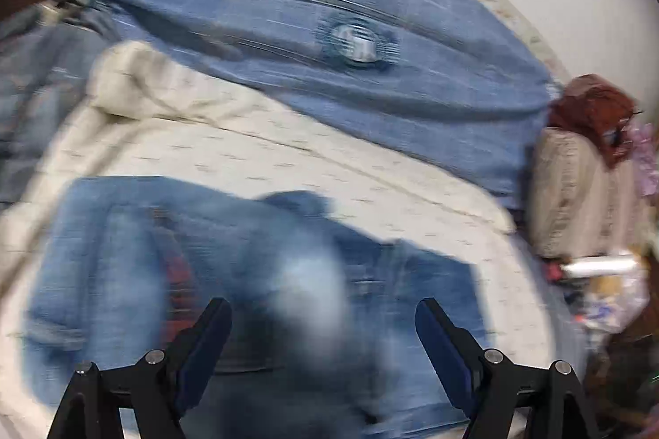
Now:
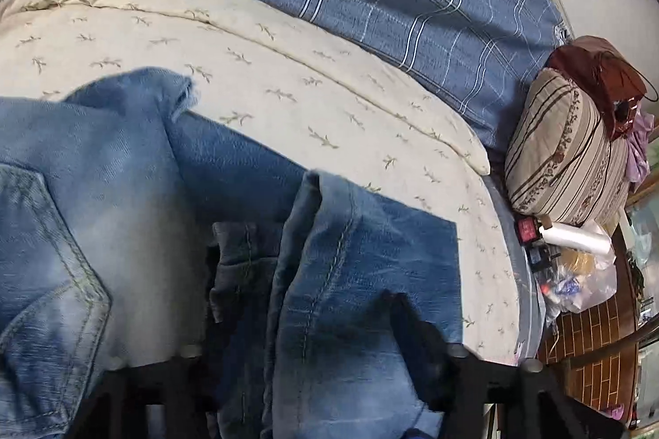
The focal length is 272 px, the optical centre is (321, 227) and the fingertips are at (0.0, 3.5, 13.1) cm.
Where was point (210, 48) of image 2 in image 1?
[315, 171]
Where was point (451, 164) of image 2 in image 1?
[478, 230]
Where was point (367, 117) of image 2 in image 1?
[418, 208]
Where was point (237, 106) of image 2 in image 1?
[343, 211]
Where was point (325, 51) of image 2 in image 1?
[383, 165]
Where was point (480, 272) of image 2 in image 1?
[507, 304]
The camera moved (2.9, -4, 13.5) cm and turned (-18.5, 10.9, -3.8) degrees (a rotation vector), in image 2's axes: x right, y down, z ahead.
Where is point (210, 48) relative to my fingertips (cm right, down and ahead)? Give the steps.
Same point in image 1: (315, 171)
Lens distortion: too large to triangulate
Estimated depth ≈ 17.3 cm
Right of the camera ≈ -9.1 cm
Down from the camera ≈ -14.6 cm
Offset = (right, down, depth) - fingertips = (-9.1, -14.6, 17.3) - (0.0, 3.5, 13.1) = (-9.1, -18.1, 4.2) cm
Between the fingers? no
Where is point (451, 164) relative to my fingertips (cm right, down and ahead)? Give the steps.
Same point in image 1: (478, 230)
Lens distortion: too large to triangulate
Estimated depth ≈ 30.9 cm
Right of the camera ≈ 16.3 cm
Down from the camera ≈ -8.0 cm
Offset = (right, down, depth) - fingertips = (16.3, -8.0, 30.9) - (0.0, 3.5, 13.1) = (16.3, -11.5, 17.8) cm
Between the fingers? no
